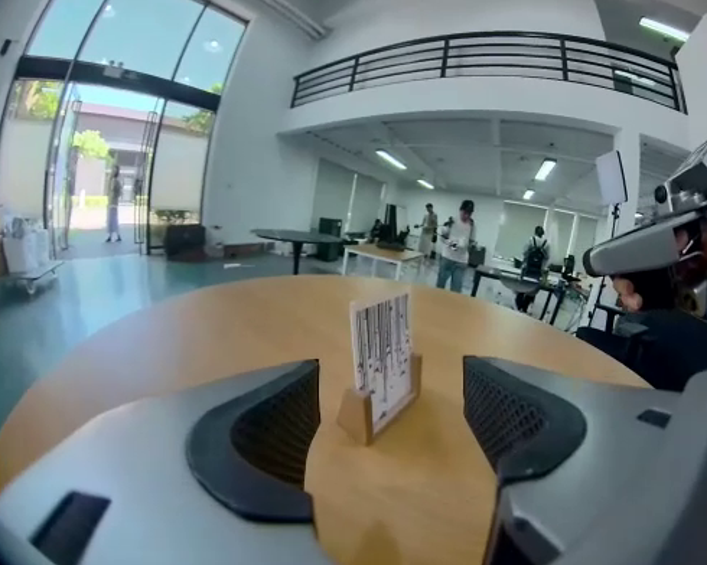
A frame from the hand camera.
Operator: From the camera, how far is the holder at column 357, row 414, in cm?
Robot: 17.7 cm.
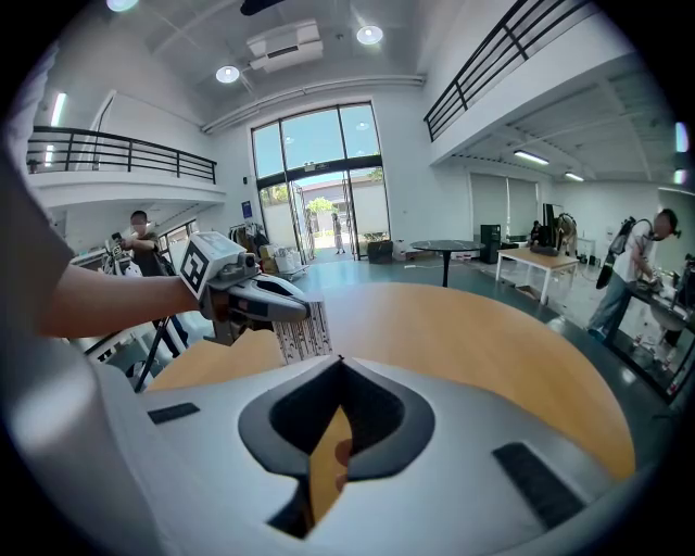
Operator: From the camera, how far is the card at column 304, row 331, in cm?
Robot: 21.0 cm.
